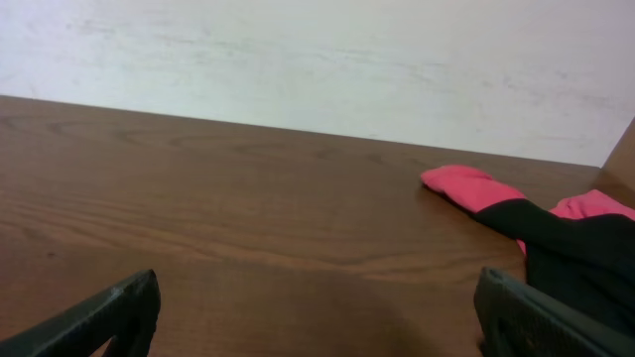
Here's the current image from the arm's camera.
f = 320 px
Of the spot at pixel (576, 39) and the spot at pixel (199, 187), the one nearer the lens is the spot at pixel (199, 187).
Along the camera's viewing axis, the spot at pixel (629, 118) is 22.4 inches out.
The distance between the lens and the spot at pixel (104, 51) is 22.0 inches.
